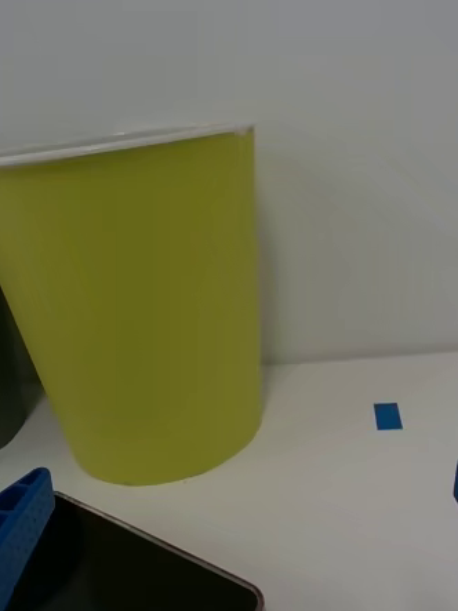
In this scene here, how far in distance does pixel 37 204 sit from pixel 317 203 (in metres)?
0.25

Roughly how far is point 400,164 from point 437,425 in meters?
0.21

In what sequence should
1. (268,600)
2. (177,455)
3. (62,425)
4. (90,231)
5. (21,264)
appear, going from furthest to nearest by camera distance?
(62,425), (177,455), (21,264), (90,231), (268,600)

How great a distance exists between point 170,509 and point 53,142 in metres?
0.32

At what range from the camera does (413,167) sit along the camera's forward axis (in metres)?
0.45

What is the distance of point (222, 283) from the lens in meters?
0.36

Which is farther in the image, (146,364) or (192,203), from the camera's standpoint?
(146,364)

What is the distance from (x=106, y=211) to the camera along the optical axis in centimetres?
30.5

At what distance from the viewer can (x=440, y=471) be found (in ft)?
1.16

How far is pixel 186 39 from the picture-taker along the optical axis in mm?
428

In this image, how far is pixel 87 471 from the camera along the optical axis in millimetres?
411

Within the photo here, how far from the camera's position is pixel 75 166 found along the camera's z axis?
291 mm

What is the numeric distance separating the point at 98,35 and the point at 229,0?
0.349 ft

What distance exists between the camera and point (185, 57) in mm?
434

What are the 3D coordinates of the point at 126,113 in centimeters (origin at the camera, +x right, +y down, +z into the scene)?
(-8.5, -15.9, 45.7)

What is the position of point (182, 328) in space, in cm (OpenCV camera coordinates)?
(-2.9, 1.5, 35.2)

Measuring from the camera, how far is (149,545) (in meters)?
0.28

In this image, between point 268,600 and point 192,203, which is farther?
point 192,203

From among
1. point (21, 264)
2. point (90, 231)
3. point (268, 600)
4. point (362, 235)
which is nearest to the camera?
point (268, 600)

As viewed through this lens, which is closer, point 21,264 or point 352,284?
point 21,264

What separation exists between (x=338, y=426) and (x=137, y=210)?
232 mm

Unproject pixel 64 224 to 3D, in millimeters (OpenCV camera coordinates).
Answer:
(-92, -45, 308)

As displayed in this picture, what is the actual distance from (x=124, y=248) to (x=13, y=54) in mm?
243
